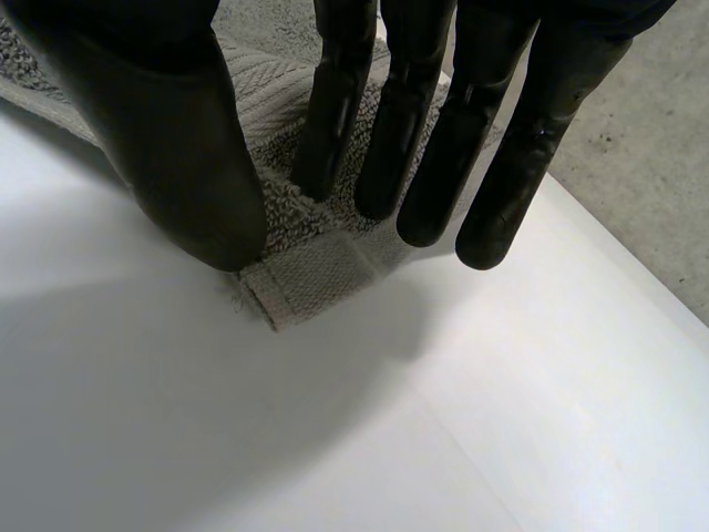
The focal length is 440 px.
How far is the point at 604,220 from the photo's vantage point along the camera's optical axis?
563 mm

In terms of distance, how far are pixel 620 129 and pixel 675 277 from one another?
195 mm

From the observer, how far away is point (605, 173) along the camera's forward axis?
0.556 metres

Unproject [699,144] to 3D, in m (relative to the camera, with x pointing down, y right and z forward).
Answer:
(-0.135, 0.401, 0.496)

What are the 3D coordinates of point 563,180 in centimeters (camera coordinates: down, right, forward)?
(-11.1, 28.7, 58.5)

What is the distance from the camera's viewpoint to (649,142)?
1.717ft

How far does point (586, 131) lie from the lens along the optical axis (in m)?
0.561

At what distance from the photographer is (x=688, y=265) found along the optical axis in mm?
519

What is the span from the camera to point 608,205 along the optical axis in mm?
559

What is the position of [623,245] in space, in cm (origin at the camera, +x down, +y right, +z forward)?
(-2.2, 34.8, 55.3)

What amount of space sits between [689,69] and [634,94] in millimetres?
55

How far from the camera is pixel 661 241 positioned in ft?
1.743

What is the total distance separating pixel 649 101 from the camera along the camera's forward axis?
1.697ft

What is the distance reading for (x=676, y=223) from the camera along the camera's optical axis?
52.1cm
